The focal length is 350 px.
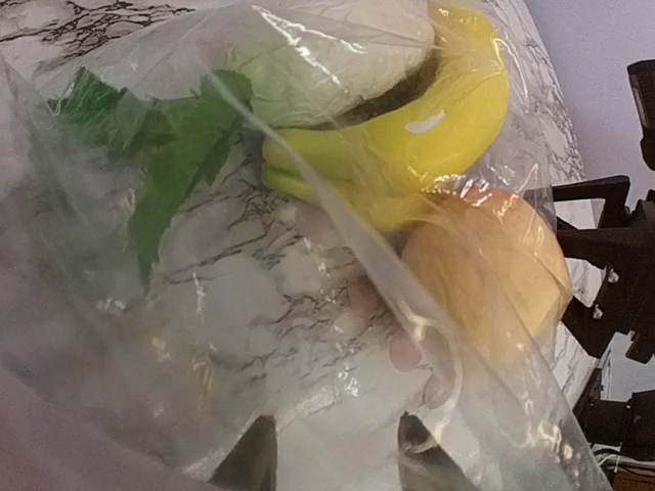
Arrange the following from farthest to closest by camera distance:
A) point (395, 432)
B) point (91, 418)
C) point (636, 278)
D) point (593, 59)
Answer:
point (593, 59)
point (395, 432)
point (636, 278)
point (91, 418)

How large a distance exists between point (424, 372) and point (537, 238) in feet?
0.30

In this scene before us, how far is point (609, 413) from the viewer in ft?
1.02

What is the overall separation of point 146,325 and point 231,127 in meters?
0.08

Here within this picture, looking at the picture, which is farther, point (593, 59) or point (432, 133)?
point (593, 59)

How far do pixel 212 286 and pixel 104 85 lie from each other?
0.280 feet

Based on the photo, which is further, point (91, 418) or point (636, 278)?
point (636, 278)

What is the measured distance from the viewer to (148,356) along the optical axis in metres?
0.10

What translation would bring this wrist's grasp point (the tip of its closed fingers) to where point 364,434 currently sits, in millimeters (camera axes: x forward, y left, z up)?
(55, -14, -33)

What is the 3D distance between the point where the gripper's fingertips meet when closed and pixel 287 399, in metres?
0.04

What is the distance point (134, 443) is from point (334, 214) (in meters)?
0.12

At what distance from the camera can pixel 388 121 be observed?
4.32 inches

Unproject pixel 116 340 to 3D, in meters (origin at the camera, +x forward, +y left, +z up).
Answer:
(0.095, 0.071, -0.028)

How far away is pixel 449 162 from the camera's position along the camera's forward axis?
4.53 inches

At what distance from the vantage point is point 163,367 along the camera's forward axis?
0.10 m

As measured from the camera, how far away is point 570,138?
41.5cm

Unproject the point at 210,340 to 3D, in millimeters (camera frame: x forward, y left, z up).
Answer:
(114, 43, -31)

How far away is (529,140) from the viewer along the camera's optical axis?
11.77 inches

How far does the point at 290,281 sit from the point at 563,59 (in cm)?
61.3

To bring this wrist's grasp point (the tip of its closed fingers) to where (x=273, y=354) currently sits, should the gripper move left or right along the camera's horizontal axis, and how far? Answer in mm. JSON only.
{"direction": "left", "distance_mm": 24}

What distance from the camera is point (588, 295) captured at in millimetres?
391

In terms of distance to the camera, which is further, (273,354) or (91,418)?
(273,354)

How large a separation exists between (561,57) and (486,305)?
1.893 ft

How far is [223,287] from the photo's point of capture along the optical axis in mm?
119

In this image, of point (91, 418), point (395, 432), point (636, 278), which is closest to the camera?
point (91, 418)

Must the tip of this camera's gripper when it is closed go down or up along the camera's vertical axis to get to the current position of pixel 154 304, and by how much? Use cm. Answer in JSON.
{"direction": "up", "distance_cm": 3.6}

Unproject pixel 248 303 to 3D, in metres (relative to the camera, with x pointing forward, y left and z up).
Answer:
(0.123, 0.031, -0.019)
